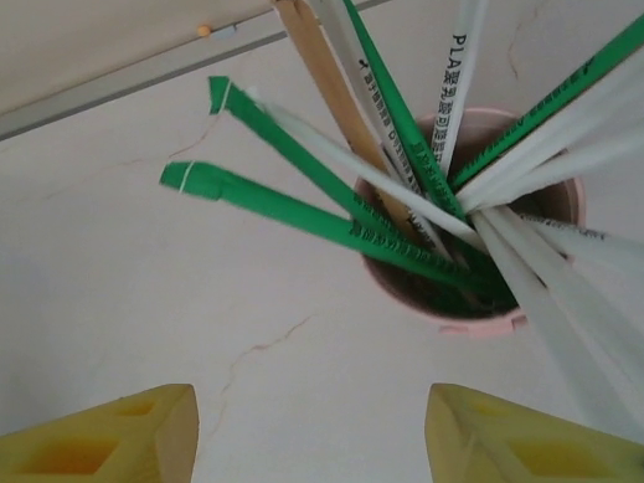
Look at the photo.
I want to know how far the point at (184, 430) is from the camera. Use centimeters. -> 8.6 cm
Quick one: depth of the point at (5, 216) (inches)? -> 17.8 in
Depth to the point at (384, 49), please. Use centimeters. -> 34.6 cm
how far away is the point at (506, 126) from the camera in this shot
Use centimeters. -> 20.6 cm
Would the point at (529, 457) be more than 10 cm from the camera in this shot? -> no
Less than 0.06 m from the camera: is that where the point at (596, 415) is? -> no
